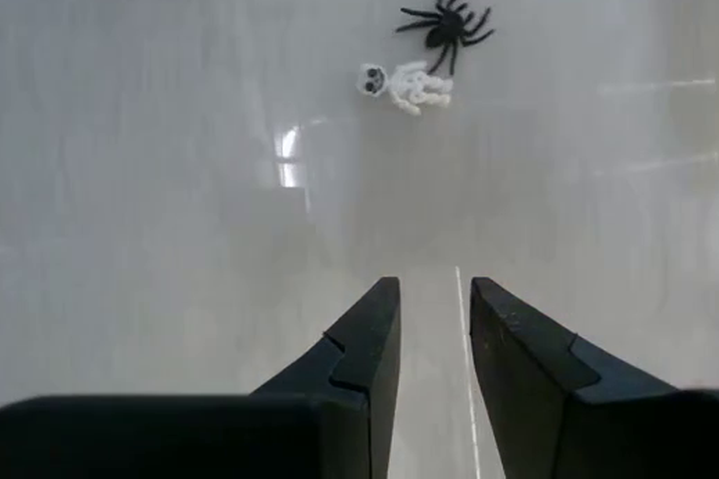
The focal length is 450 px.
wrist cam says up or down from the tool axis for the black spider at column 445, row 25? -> Up.
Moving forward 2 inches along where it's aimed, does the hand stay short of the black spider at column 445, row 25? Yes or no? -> Yes.
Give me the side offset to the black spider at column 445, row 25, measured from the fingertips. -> Right 0.2 inches.
